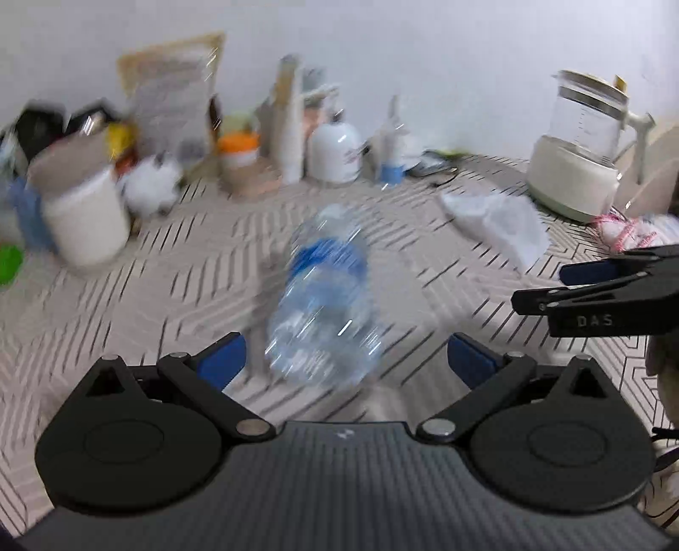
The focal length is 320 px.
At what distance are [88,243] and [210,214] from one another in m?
0.163

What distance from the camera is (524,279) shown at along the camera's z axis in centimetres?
29.8

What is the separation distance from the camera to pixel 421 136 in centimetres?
61.8

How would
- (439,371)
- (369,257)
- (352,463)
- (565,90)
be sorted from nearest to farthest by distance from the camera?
(352,463) → (439,371) → (369,257) → (565,90)

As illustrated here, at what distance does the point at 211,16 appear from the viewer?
1.317 ft

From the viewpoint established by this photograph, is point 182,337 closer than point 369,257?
Yes

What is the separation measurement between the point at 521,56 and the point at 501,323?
628mm

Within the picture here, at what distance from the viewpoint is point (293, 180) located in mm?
456

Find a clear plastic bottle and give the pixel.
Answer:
(324, 297)

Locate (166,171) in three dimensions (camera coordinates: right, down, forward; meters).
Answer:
(-0.229, -0.120, 0.350)

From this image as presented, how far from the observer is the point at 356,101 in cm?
55.9

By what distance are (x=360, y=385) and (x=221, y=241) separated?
0.719 feet

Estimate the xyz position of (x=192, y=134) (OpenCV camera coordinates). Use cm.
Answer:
(-22.5, -19.3, 40.2)

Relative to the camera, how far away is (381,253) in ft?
1.062

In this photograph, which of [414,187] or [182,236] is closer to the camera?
[182,236]

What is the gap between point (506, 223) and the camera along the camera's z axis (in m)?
0.337

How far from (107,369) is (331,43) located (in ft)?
1.979

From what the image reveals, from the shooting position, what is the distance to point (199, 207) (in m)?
0.391
